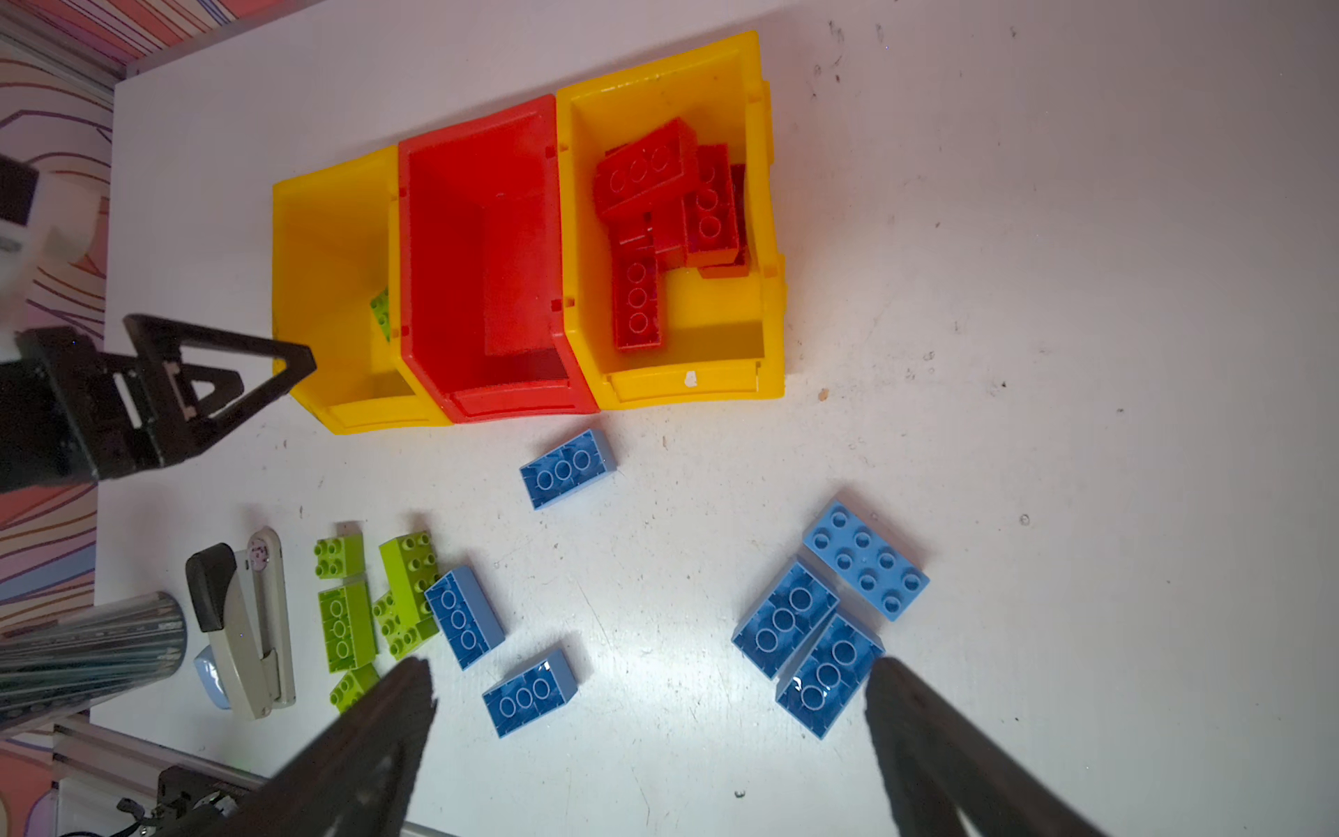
Operator: If I put my fingers on the right side of the blue brick at pixel (x=853, y=550), from the camera's view, are they between the blue brick at pixel (x=853, y=550) and the green brick at pixel (x=346, y=620)? Format: JSON
Robot: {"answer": "no"}
Operator: Using clock directions with 12 straight ahead, is the green brick at pixel (x=346, y=620) nearer 3 o'clock or 9 o'clock for someone behind the camera facing the same way? Format: JSON
Robot: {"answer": "9 o'clock"}
Operator: Suppose the blue brick at pixel (x=853, y=550) gets the label 'larger item' and the yellow container at pixel (x=727, y=364) gets 'smaller item'. Is that labeling mistaken? Format: JSON
Robot: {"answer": "yes"}
Operator: With fake shallow focus locked on the nearest part of the scene, which of the blue brick at pixel (x=853, y=550) or the green brick at pixel (x=346, y=620) would look softer? Format: JSON
Robot: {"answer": "the green brick"}
Operator: Which of the blue brick at pixel (x=853, y=550) or the green brick at pixel (x=346, y=620) could the wrist camera touch with a longer straight move? Format: JSON
Robot: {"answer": "the green brick"}
